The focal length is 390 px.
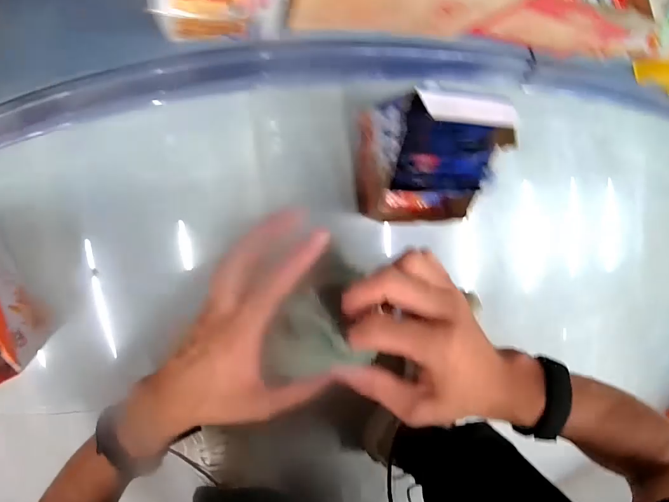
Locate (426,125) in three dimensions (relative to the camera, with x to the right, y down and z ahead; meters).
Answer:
(0.091, -0.122, 0.361)

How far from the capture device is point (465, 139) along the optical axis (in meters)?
0.385

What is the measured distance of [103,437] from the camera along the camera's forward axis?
0.239m

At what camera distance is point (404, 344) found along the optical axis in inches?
8.23

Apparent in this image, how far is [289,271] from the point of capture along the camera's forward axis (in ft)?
0.740

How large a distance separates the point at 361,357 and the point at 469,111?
0.773 ft

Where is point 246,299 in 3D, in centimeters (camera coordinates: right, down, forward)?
(-5.4, 3.0, 23.6)

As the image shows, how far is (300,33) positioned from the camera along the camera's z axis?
273mm

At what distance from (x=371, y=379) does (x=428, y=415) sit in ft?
0.142

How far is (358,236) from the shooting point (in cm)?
49.9

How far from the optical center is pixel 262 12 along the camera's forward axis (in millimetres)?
227

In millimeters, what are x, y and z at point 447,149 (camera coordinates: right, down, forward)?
(118, -105, 385)

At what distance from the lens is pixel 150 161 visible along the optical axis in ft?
1.322

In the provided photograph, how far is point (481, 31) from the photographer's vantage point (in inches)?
11.14
